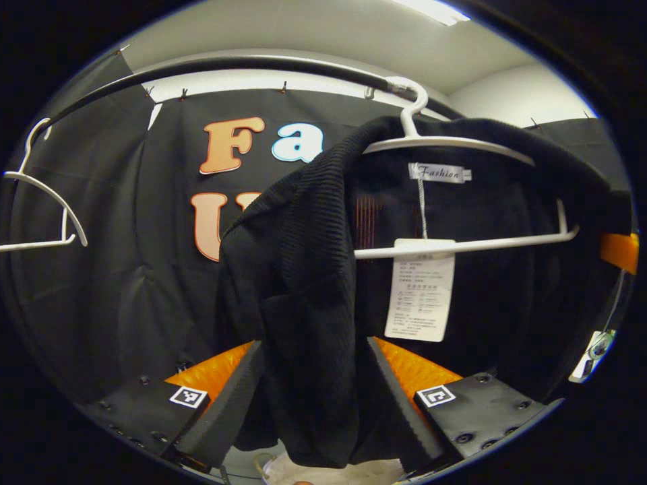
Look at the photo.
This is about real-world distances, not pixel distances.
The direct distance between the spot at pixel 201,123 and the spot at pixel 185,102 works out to 10.4 in.
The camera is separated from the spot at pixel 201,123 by 28.7 in.
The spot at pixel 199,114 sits 28.8 in from the camera.
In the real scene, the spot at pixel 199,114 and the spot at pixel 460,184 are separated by 44.3 in, point to point.
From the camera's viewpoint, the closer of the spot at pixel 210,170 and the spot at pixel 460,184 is the spot at pixel 460,184.
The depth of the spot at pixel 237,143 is 29.6 in.
